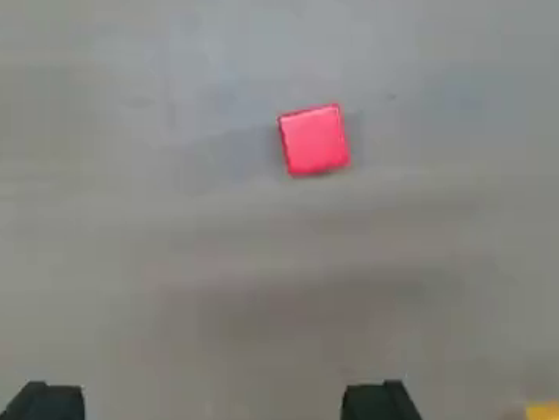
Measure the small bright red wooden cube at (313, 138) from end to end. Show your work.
Real size ~ 5.1 cm
Edges: (308, 110), (321, 173)
Size in the image = sqrt((321 - 308)**2 + (173 - 110)**2) = 64 px
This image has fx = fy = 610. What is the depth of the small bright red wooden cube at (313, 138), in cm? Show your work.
Depth = focal length * real size / size in the image = 610 * 5.1 / 64 = 48.6 cm
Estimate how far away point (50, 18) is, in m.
0.582
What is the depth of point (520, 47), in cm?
57.4
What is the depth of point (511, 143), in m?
0.585
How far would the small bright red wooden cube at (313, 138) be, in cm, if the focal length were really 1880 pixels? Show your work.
Depth = focal length * real size / size in the image = 1880 * 5.1 / 64 = 149.8 cm
